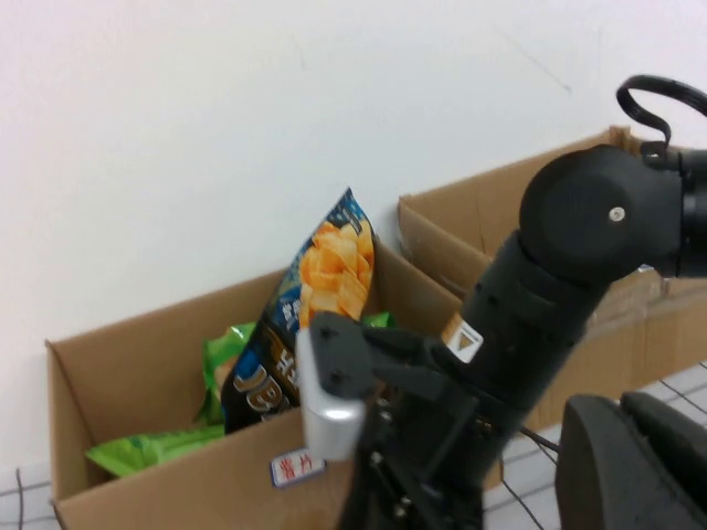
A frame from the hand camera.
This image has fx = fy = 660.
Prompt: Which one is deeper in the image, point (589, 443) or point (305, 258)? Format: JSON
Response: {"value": "point (305, 258)"}

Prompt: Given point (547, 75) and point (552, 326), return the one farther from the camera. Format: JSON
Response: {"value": "point (547, 75)"}

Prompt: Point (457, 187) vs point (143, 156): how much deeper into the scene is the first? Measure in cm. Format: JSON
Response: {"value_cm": 9.1}

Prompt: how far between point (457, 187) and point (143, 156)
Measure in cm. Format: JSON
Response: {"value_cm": 29.3}

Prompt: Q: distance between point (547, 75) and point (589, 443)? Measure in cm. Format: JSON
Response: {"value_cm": 63.9}

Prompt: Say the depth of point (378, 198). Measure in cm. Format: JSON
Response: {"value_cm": 65.1}

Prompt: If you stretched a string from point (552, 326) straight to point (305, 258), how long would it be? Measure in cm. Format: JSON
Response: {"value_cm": 22.8}

